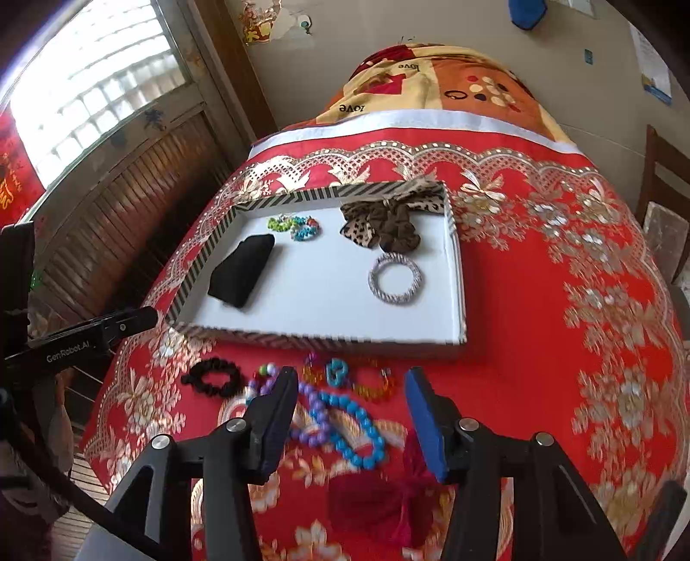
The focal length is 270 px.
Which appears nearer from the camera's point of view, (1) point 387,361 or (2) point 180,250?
(1) point 387,361

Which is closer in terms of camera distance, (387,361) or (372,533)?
(372,533)

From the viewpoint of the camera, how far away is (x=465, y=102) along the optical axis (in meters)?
0.360

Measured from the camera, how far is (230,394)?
0.237 meters

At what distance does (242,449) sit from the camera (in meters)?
0.068

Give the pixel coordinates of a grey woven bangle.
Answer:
(396,279)

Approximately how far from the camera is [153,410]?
248mm

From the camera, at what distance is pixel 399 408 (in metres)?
0.199

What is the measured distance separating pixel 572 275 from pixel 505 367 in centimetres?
14.9

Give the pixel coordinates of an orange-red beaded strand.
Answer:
(380, 391)

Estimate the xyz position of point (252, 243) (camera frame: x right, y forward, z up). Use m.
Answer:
(-0.122, 0.323, 0.081)

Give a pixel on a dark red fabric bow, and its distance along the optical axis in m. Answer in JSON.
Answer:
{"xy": [380, 501], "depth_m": 0.145}

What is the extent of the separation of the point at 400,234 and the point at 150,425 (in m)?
0.376

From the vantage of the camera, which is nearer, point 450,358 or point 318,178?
point 450,358

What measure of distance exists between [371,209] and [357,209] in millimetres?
25

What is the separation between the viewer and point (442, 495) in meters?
0.151

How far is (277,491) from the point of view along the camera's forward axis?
0.585ft

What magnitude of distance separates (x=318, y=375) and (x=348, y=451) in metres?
0.071

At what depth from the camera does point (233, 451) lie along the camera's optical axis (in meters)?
0.064

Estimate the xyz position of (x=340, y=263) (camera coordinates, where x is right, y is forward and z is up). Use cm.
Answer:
(-0.7, 29.8, 4.7)
